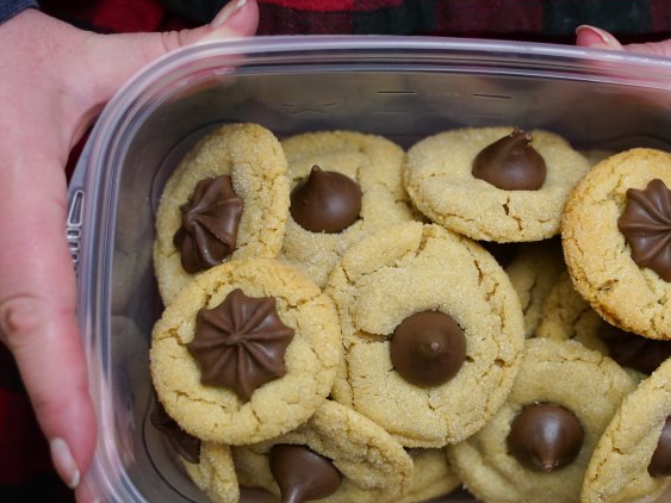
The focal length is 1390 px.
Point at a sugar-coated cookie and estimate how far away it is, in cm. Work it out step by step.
Position in the image: (424, 334)
Endpoints: (403, 224), (446, 443)
Size in the image = sqrt((446 - 403)**2 + (443 - 224)**2) = 223 px
Real size ~ 6.2 cm
Distance from the camera = focal length * real size / size in the image = 1390 * 6.2 / 223 = 38.6 cm
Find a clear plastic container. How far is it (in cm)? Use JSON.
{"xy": [414, 113], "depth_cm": 41.0}
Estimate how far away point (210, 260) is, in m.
0.386
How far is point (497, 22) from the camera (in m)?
0.398
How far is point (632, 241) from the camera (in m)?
0.382
